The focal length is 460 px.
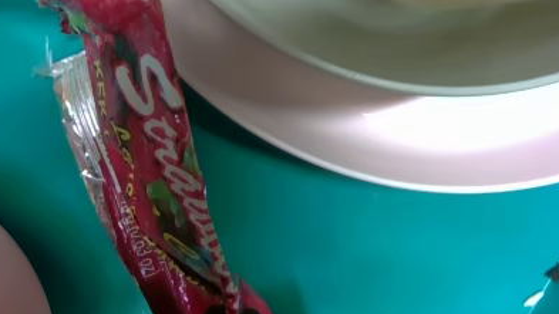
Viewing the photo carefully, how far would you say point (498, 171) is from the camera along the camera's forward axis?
11.3 centimetres

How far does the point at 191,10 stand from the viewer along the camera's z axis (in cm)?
10.3

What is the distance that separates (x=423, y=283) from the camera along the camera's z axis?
0.133m

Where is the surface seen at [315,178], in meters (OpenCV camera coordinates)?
(0.009, 0.006, 0.127)

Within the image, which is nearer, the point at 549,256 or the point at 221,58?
the point at 221,58

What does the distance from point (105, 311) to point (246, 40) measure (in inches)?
3.24

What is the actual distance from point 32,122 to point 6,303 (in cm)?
5.1

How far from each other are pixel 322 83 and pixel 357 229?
0.042 meters

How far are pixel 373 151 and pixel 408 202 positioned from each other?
0.027 meters

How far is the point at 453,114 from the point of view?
0.122 meters

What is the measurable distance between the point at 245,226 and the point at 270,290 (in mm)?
20

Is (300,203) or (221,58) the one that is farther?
(300,203)

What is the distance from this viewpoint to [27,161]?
0.117m

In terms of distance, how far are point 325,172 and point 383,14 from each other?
43 mm

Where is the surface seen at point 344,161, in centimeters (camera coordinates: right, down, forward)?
(1.5, 0.1, 10.7)

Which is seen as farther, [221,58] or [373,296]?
[373,296]

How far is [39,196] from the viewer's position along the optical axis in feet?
0.388

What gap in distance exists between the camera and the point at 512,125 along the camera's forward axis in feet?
0.394

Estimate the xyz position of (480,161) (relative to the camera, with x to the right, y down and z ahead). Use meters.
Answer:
(0.047, 0.001, 0.114)

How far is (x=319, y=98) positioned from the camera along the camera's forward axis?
11.3 cm

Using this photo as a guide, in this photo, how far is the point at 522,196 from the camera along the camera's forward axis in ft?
0.443
